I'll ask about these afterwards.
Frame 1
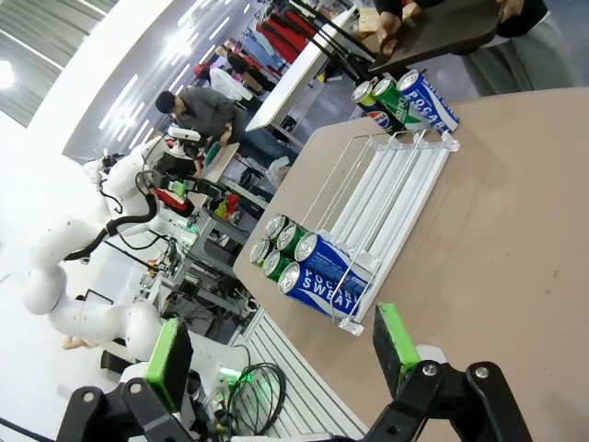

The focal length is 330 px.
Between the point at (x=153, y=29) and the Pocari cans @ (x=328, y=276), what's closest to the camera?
the Pocari cans @ (x=328, y=276)
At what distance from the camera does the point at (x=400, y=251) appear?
0.53 meters
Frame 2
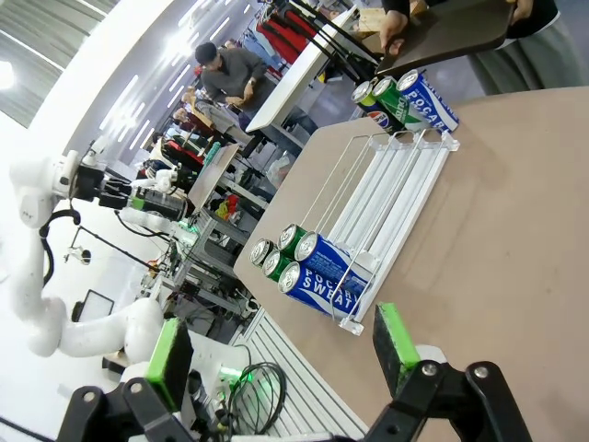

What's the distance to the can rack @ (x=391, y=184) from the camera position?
0.64 meters
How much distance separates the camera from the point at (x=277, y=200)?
1.12 meters
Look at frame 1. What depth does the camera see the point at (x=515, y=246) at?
0.36 meters
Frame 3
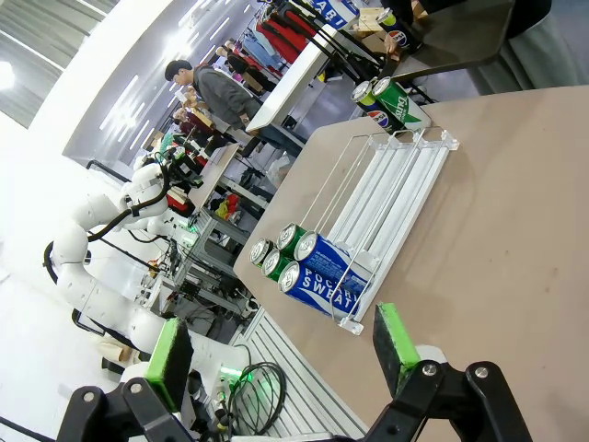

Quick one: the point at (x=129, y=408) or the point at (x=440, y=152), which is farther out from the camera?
the point at (x=440, y=152)
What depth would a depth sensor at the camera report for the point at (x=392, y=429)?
0.08 meters
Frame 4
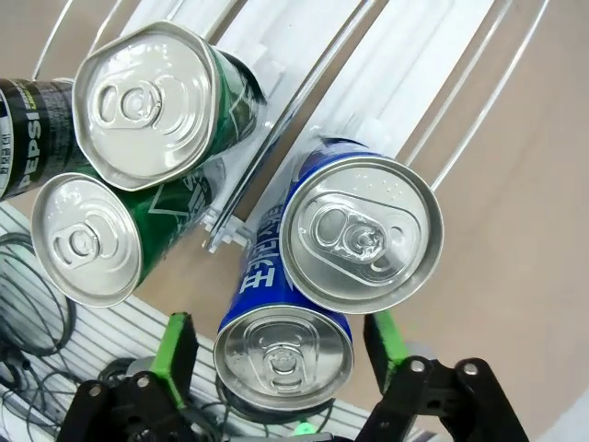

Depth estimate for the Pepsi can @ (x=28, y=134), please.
0.10 meters
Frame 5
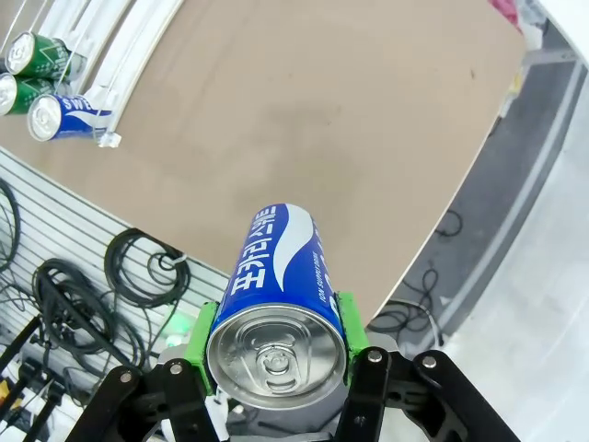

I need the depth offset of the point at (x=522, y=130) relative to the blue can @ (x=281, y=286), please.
1.25 meters
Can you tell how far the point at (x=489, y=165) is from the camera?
1.42 meters
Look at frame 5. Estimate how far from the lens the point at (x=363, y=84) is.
0.42 meters
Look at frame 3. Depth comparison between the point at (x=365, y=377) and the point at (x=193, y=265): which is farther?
the point at (x=193, y=265)
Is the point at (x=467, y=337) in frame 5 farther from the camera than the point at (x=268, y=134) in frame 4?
yes
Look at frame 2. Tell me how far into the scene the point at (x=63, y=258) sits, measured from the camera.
2.52 meters
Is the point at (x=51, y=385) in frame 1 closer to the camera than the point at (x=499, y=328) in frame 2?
no
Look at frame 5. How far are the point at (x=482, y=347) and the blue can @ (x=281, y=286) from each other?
1.59 meters
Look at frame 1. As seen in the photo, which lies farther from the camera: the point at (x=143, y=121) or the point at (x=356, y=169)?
the point at (x=143, y=121)
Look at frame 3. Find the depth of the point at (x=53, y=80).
2.94 meters
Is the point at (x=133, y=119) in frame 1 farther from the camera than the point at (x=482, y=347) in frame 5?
yes
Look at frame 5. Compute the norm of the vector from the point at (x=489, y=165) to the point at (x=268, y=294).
1.64 meters
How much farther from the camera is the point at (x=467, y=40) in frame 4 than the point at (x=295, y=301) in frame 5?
0.07 meters
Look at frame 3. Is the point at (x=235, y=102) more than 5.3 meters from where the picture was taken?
no
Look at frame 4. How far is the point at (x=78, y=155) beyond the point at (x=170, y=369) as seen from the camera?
0.04 meters
